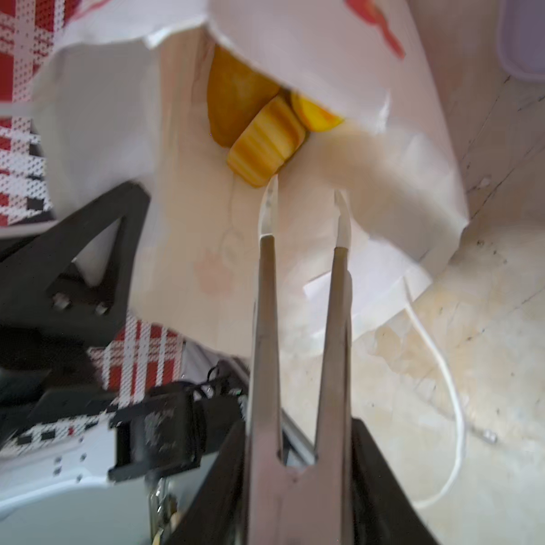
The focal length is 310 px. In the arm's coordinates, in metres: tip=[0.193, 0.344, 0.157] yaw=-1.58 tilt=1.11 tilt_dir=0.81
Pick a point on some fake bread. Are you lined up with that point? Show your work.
Fake bread: pixel (266, 141)
Spot straight below the gripper: (501, 388)
Offset right in the picture ≈ -0.124 m
Offset up in the picture ≈ 0.182 m
Picture right, in the arm's axes = (cos(yaw), sin(yaw)) = (cos(-1.58), sin(-1.58)) = (-0.009, -1.000)
Picture up, in the arm's axes = (-sin(yaw), cos(yaw)) = (1.000, -0.009)
Move = offset right × picture right + offset up × picture up = -0.124 × (-0.009, -1.000) + 0.182 × (1.000, -0.009) = (0.183, 0.122) m
Target = tip + move = (0.193, 0.344) + (0.183, 0.122) = (0.376, 0.466) m
Length of the move = √(0.183² + 0.122²) = 0.220 m
Lined up (within 0.02 m)? 0.220 ≥ 0.02, so no
